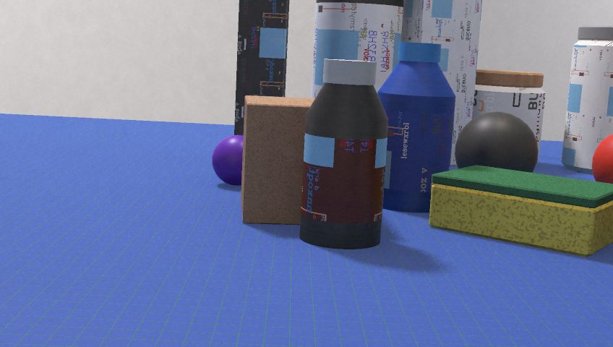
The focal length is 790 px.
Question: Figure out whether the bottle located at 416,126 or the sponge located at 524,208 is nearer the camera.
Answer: the sponge

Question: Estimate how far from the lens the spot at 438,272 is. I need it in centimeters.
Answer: 40.8 centimetres

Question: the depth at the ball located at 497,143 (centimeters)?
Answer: 62.2 centimetres

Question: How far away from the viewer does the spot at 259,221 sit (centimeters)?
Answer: 49.8 centimetres

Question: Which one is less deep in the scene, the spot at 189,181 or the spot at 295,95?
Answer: the spot at 189,181

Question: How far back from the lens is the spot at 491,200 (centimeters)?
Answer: 48.6 centimetres

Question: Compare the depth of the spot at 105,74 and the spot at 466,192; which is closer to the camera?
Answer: the spot at 466,192

